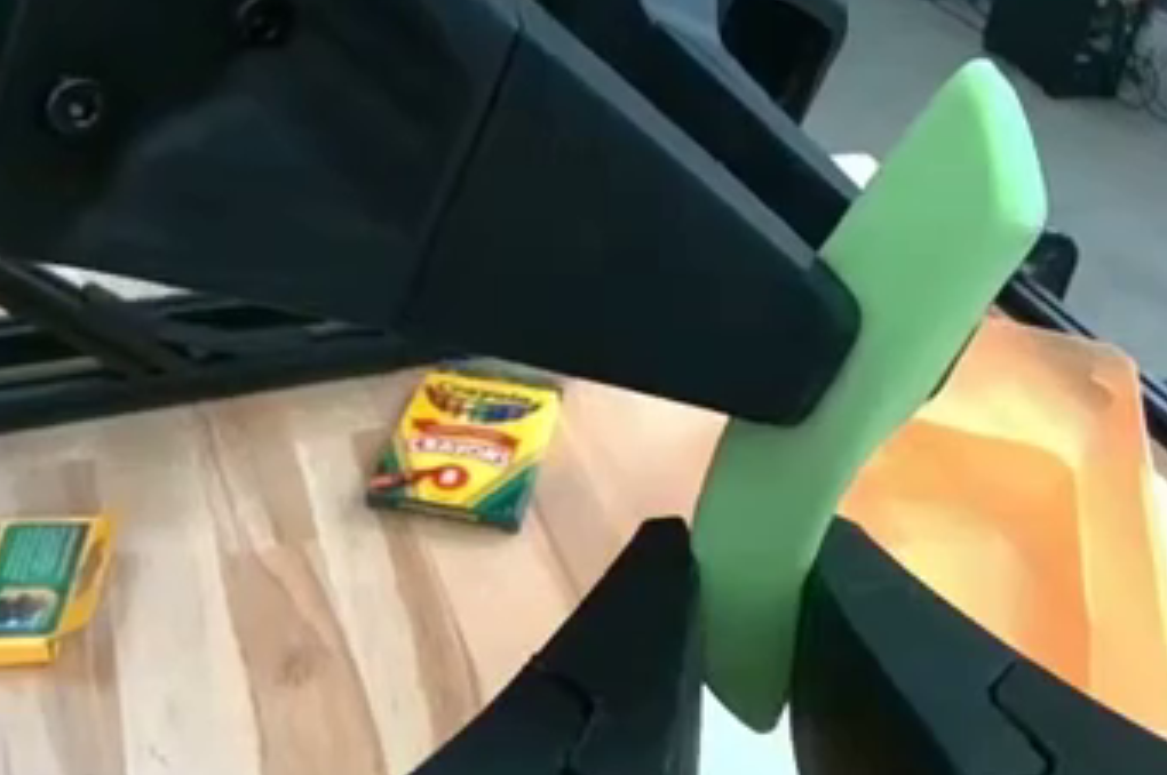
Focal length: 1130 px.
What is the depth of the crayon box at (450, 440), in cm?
56.9
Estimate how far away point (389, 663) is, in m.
0.447
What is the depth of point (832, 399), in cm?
9.0
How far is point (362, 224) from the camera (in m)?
0.101
